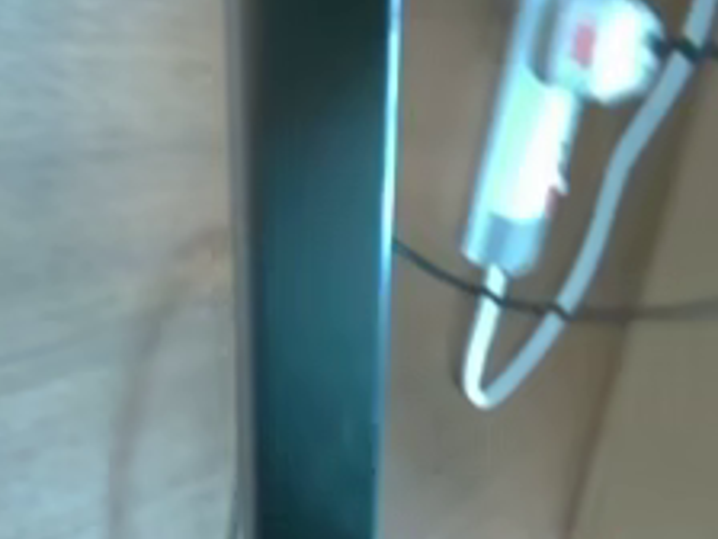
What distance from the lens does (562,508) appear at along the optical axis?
0.948 metres

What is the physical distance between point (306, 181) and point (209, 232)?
0.304 meters

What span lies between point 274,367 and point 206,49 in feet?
0.911

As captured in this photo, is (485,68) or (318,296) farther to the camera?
(485,68)

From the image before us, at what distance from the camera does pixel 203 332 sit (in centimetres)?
37.0

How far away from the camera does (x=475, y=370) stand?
61.3 cm

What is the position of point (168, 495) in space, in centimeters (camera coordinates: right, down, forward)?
(-7.2, 8.5, 38.6)

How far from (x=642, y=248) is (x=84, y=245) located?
66.4 centimetres

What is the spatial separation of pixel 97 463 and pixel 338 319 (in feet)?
0.996

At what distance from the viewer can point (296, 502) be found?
6.2 centimetres

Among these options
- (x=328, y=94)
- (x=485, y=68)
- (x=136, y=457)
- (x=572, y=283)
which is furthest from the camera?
(x=572, y=283)

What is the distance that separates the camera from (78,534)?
1.129 ft

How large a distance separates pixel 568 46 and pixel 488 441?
29.8 centimetres

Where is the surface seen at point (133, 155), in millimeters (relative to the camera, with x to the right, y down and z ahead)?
(-68, -34, 309)

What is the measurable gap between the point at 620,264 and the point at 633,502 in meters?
0.261

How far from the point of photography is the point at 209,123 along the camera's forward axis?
336 millimetres

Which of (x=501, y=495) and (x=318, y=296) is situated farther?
(x=501, y=495)

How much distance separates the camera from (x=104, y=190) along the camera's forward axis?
0.994 ft

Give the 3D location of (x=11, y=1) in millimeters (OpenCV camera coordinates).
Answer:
(-86, -66, 254)

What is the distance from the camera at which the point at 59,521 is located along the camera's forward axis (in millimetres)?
334

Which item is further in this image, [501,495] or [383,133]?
[501,495]

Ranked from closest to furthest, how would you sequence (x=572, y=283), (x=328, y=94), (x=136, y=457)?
(x=328, y=94), (x=136, y=457), (x=572, y=283)

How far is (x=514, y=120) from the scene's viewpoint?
1.734 ft
